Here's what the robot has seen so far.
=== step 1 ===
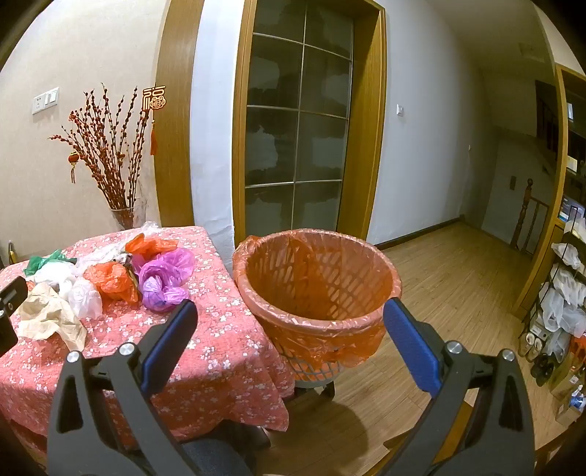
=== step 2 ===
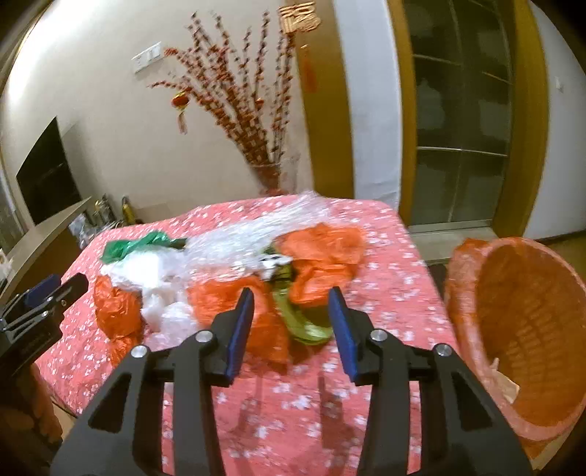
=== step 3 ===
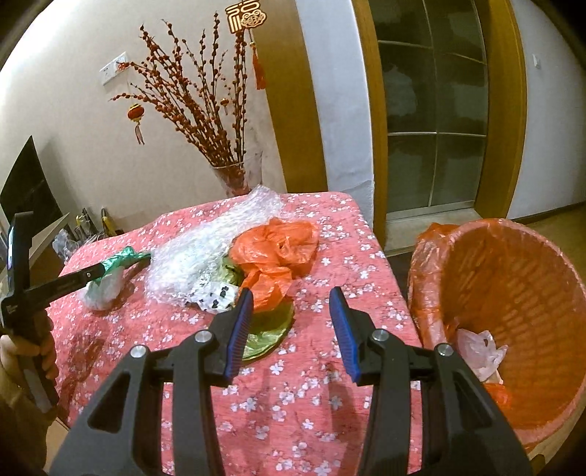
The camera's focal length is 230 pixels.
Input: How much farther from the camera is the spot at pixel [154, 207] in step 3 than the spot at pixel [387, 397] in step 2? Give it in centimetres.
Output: 88.8cm.
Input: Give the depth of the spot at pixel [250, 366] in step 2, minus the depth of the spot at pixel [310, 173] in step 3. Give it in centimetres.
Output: -67.4cm.
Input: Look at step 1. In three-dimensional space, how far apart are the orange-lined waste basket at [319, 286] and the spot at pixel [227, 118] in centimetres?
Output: 81.6cm.
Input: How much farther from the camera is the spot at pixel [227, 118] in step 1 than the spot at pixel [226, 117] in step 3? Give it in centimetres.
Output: 18.9cm.
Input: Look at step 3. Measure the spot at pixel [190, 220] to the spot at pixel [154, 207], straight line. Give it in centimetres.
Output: 77.4cm.
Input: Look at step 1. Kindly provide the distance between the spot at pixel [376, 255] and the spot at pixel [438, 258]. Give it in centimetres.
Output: 191.5cm.
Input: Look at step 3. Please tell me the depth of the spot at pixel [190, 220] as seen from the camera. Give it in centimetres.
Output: 34.9cm.
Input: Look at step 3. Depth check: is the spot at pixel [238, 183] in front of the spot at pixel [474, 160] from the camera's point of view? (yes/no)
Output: Yes.
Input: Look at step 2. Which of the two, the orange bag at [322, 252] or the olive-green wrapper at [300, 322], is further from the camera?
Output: The orange bag.
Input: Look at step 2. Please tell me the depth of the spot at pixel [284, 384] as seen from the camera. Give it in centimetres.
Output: 14.9cm.
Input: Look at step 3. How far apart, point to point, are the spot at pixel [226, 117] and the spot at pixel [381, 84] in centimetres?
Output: 56.3cm.
